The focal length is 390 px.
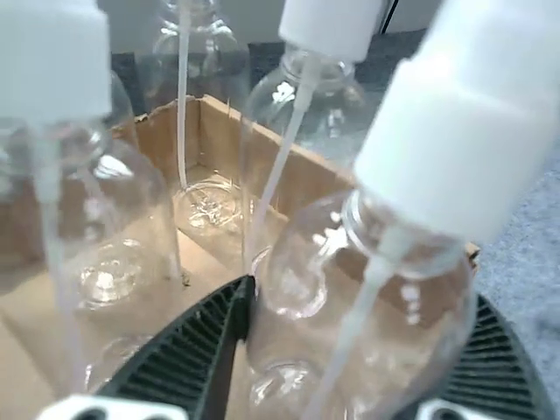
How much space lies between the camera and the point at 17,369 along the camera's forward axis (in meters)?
0.139

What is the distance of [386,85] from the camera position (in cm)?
32.9

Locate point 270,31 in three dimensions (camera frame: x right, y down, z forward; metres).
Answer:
(-0.018, -0.164, 0.362)

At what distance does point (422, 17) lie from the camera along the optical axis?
1.382ft

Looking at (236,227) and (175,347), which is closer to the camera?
(175,347)

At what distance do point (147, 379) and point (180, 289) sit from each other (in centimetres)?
9.2

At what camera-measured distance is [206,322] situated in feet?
0.326

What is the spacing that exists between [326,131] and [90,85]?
63 mm

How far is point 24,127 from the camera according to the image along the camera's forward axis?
67 millimetres

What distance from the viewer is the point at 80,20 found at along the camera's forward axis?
64 mm

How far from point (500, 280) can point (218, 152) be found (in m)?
0.156

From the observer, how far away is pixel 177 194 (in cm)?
21.0

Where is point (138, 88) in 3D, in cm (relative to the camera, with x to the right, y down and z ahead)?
(-10.9, -8.8, 28.5)

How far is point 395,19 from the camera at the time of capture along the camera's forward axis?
0.409 m

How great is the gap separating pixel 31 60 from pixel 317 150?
0.073 metres

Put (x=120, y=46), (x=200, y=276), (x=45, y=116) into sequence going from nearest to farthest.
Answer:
(x=45, y=116) → (x=200, y=276) → (x=120, y=46)

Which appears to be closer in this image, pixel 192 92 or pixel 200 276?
pixel 192 92

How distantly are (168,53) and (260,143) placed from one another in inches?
2.07

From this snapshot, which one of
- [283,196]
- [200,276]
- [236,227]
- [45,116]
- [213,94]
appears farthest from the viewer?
[236,227]

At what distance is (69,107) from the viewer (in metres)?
0.068

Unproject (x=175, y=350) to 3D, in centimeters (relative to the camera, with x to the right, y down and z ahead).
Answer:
(-2.5, 3.1, 8.8)

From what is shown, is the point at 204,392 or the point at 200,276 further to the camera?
the point at 200,276

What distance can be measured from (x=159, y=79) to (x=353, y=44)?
8.2 centimetres
